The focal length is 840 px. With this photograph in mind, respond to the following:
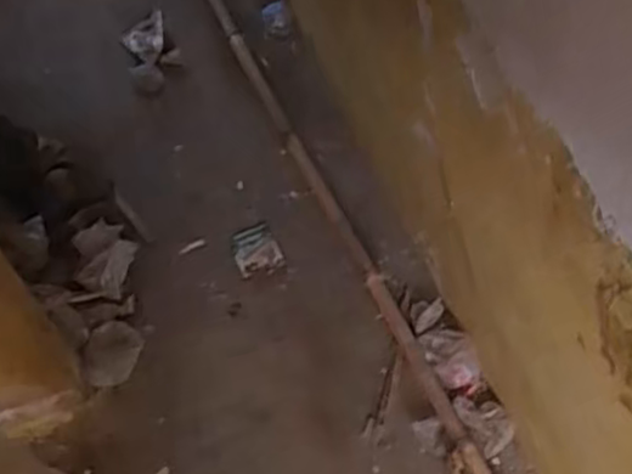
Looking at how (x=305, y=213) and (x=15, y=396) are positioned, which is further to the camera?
(x=305, y=213)

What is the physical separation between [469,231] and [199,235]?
26.99 inches

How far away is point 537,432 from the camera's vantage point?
1419 mm

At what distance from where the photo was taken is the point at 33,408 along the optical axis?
156.2 centimetres

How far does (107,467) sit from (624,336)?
3.230 ft

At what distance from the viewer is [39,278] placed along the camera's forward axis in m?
1.677

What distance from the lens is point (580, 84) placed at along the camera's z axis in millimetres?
851

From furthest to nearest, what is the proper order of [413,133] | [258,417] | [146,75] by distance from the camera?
[146,75]
[258,417]
[413,133]

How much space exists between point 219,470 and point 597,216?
89.6 centimetres

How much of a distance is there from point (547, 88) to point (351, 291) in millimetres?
831

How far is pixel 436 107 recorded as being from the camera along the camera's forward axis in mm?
1241

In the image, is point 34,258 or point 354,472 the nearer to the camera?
point 354,472

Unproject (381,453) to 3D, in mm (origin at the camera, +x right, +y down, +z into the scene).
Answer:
(116, 385, 1491)

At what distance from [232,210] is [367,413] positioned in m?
0.586

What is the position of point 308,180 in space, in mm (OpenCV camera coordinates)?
(-17, -125, 1870)

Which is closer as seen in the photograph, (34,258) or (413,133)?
(413,133)

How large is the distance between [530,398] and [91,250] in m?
0.910

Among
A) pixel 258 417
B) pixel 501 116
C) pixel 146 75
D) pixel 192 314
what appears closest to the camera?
pixel 501 116

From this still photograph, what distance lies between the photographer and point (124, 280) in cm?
173.2

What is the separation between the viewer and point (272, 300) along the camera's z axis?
1.701 metres

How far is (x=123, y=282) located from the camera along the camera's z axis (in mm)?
1733

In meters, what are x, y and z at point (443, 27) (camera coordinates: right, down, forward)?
(0.171, -0.282, 1.125)

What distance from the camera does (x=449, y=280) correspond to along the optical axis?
1586 millimetres
